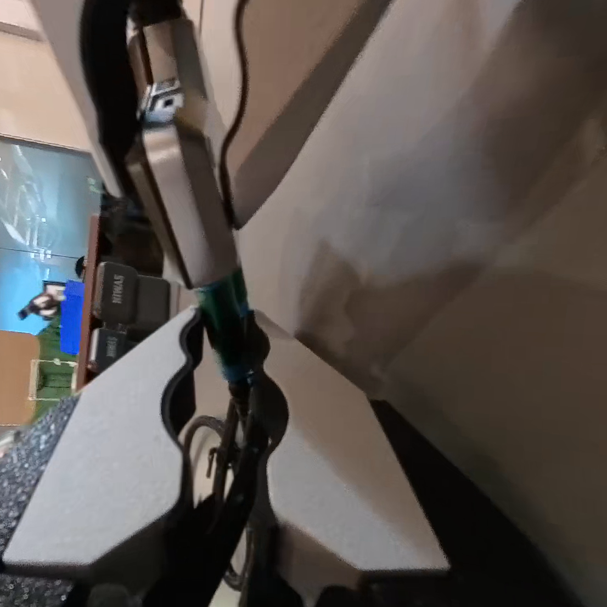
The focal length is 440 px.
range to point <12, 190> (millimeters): 3520
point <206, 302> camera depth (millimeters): 119
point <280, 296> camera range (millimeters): 203
